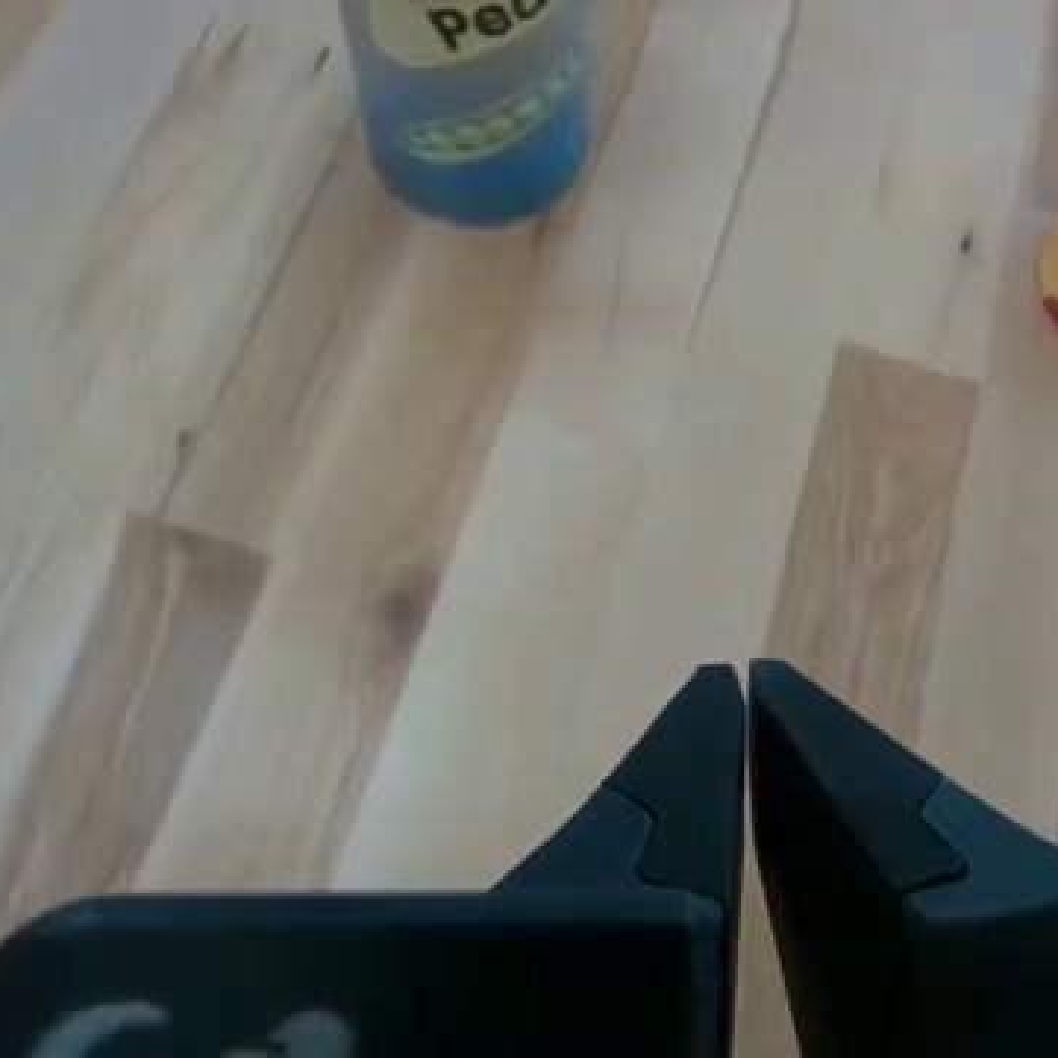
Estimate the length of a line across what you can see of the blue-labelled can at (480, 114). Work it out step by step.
True size ≈ 6.4 cm
Edges: (362, 114), (592, 114)
Size in pixels = 592 − 362 = 230 px
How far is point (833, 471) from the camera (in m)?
0.279
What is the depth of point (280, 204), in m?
0.283
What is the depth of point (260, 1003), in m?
0.037
